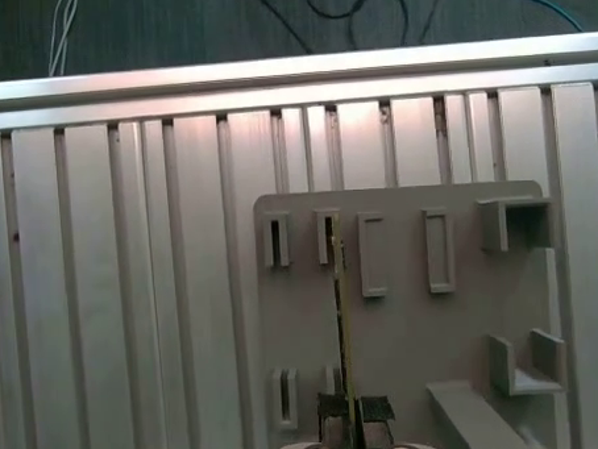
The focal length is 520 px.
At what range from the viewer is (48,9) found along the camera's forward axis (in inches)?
48.69

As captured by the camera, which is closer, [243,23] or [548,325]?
[548,325]

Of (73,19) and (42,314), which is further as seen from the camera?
(73,19)

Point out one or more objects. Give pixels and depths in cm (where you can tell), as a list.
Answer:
- ram (344,316)
- grey fixture plate (407,331): 36.9 cm

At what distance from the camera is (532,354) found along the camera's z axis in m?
0.361

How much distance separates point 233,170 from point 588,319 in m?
0.281

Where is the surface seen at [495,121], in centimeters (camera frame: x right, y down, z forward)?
(14.6, -7.6, 37.9)

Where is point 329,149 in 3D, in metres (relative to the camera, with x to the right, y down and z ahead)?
(0.023, -0.055, 0.381)

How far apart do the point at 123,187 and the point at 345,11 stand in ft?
3.194

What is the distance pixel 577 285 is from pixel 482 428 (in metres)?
0.151

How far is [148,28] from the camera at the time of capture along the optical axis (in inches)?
48.09

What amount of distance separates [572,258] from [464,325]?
95 millimetres

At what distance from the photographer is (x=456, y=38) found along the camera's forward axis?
1.198 meters

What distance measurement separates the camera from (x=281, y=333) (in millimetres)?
372

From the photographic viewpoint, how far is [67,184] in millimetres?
388

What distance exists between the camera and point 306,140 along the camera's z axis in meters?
0.382

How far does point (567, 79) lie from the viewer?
14.66 inches

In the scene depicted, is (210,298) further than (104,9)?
No
